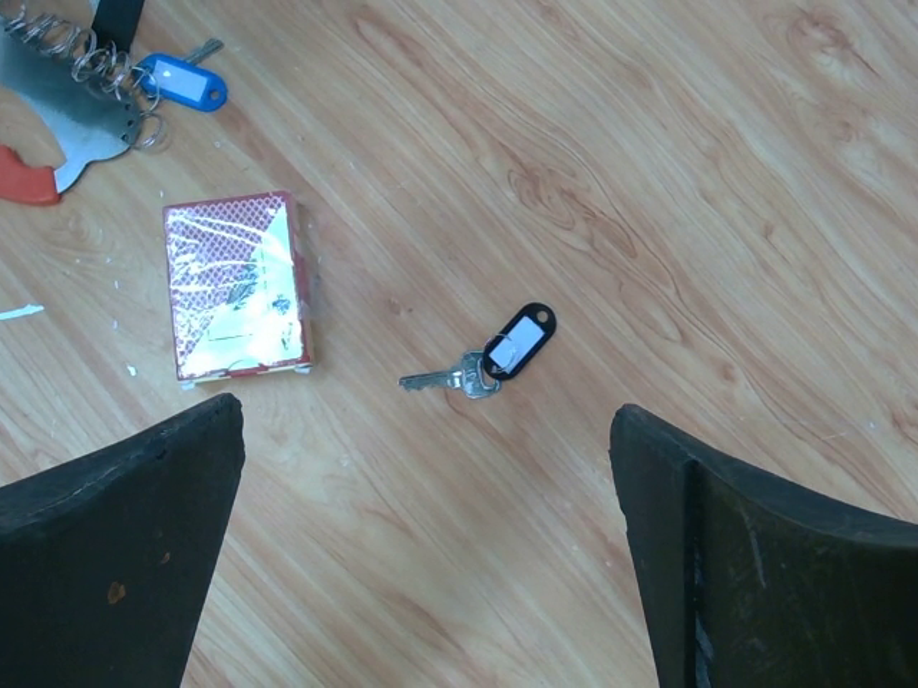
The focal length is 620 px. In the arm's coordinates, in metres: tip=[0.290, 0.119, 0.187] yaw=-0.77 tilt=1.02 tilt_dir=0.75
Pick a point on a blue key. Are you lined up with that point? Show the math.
Blue key: pixel (191, 86)
Going straight down, the gripper lands at: (419, 422)
Gap right in the picture ~ -0.122 m
Gap up in the picture ~ 0.181 m
Picture right, in the arm's axes = (cos(yaw), sin(yaw)) = (cos(-0.77), sin(-0.77)) = (0.718, -0.696)
Picture up, in the arm's axes = (-sin(yaw), cos(yaw)) = (0.696, 0.718)
Move = gap right * picture right + gap up * picture up = -0.122 * (0.718, -0.696) + 0.181 * (0.696, 0.718) = (0.038, 0.215) m
Target = tip + move = (0.290, 0.119) + (0.038, 0.215) = (0.328, 0.334) m
Length of the move = sqrt(0.038**2 + 0.215**2) = 0.218 m
Lined up (within 0.02 m)? 0.218 >= 0.02, so no
